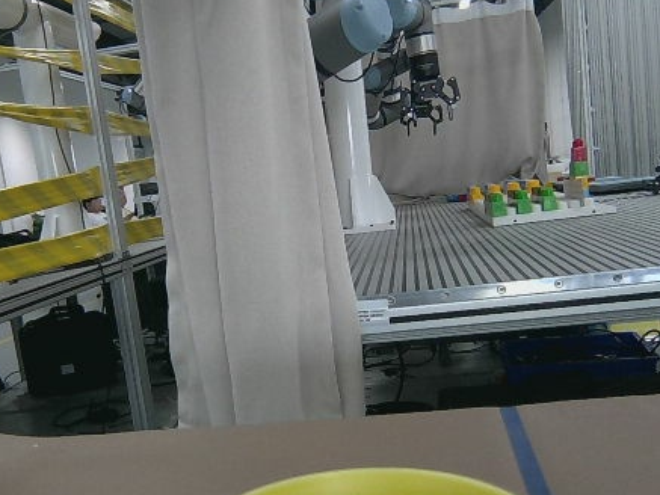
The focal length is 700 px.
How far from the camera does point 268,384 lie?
0.993 meters

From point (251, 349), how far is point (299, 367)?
0.084 meters

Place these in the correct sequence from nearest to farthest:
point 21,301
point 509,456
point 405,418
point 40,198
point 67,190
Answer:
point 509,456 < point 405,418 < point 21,301 < point 40,198 < point 67,190

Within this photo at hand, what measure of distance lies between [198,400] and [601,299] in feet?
1.983

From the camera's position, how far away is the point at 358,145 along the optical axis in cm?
217.6

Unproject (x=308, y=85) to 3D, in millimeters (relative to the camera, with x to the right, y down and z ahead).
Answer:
(-31, -239, 1049)

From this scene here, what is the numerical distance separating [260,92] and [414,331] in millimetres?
408

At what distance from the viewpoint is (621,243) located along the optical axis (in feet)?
4.128

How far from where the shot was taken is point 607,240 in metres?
1.321

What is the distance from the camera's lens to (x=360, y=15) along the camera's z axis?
1.307 m

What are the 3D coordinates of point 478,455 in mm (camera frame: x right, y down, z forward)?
(79, 111, 373)

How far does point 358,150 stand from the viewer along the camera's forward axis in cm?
217.5

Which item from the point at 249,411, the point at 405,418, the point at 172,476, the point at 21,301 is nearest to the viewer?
the point at 172,476

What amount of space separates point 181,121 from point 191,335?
306 mm

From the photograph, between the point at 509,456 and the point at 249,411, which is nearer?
the point at 509,456

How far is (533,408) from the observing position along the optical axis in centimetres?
43.1

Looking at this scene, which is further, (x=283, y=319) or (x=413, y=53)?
(x=413, y=53)

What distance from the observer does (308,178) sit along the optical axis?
1.031 metres

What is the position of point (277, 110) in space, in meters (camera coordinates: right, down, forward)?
(-0.076, -0.195, 1.011)

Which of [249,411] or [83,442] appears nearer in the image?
[83,442]

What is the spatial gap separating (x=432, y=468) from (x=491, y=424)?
6.4 cm

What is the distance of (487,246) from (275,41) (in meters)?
0.669

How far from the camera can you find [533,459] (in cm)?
36.2
